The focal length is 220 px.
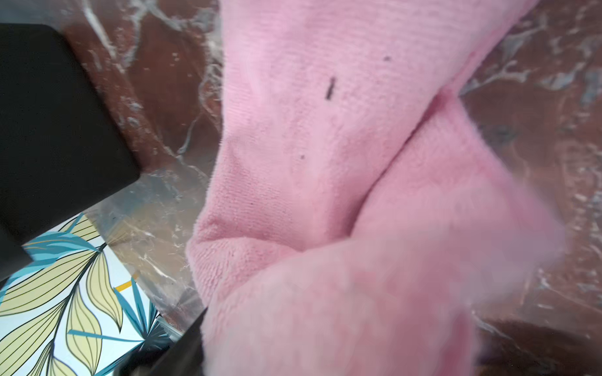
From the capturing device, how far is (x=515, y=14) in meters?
0.07

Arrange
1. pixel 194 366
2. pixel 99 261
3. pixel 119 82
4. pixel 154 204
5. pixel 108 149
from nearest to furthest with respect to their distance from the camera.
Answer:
pixel 194 366
pixel 119 82
pixel 108 149
pixel 154 204
pixel 99 261

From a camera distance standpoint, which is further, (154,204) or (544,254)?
(154,204)

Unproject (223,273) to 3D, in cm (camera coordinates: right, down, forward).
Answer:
(-3.1, 3.2, 8.8)

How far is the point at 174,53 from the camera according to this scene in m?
0.14

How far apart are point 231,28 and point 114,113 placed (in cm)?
19.1

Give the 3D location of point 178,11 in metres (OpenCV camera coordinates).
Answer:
(-0.071, -0.095, 0.124)

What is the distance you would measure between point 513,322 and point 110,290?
32.42 inches

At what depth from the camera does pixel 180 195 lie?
231 millimetres

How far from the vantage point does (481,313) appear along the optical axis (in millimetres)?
127

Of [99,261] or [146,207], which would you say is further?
[99,261]

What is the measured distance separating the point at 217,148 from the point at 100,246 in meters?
0.66

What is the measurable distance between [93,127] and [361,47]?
0.845 feet

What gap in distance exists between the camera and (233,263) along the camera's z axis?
88 millimetres

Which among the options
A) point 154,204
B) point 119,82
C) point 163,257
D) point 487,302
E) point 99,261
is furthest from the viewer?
point 99,261

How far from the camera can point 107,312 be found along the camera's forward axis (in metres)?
0.60

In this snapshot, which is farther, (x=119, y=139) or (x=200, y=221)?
(x=119, y=139)

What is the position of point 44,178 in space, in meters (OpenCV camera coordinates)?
(-0.214, -0.007, 0.180)

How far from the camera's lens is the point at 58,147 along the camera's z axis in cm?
18.7

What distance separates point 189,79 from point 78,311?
722 mm

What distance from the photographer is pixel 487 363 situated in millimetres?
142

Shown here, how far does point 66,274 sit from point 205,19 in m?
0.72

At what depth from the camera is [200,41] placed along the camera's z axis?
4.99 inches
